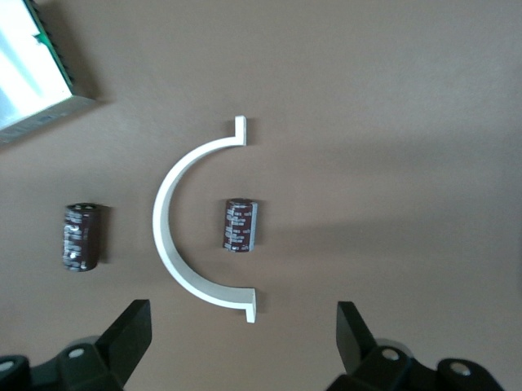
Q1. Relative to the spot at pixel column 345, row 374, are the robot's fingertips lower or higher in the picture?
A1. higher

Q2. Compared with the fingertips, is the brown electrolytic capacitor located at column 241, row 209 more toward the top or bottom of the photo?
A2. top

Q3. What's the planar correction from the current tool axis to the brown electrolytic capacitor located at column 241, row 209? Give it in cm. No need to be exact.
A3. 1 cm left, 4 cm up

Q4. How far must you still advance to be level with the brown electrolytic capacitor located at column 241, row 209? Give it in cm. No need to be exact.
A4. approx. 12 cm

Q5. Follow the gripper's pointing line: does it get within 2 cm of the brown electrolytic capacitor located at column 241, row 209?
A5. no

